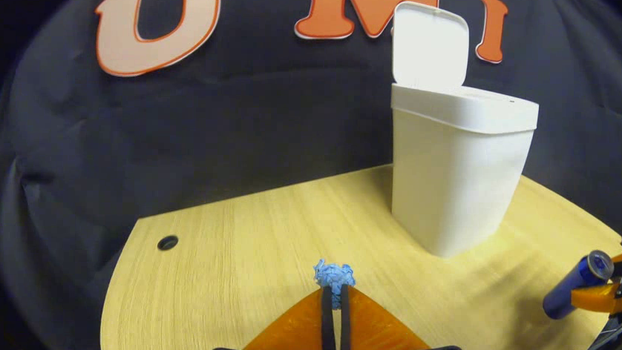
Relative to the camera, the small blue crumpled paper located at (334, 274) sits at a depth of 147 millimetres.
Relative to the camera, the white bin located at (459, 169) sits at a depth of 252 millimetres.
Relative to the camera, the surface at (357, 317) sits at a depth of 97 millimetres.
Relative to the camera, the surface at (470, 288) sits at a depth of 265 millimetres.
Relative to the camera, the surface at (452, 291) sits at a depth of 273 millimetres.
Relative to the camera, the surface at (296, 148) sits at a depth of 533 millimetres.
